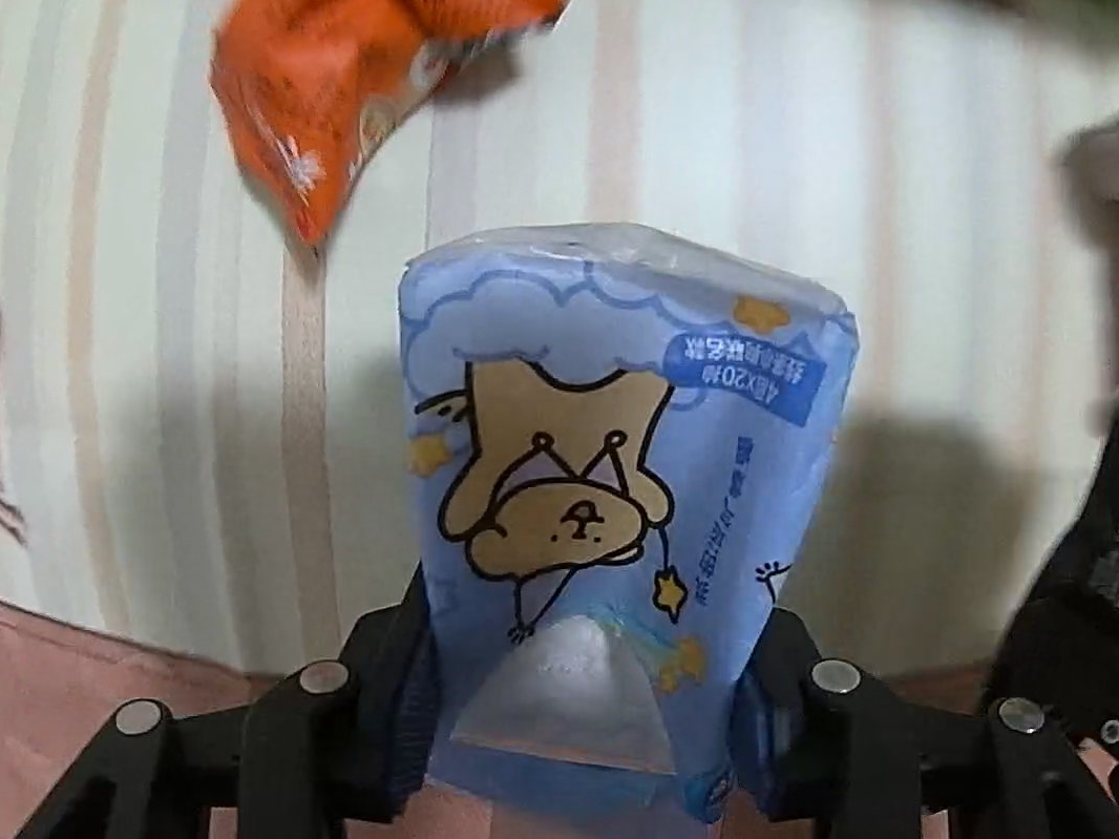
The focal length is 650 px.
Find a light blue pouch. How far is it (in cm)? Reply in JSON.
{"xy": [625, 404], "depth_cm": 7.1}
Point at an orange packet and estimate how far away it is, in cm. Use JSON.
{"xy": [304, 67], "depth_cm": 12.2}
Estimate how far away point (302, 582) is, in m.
0.17
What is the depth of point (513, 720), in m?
0.08
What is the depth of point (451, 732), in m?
0.09
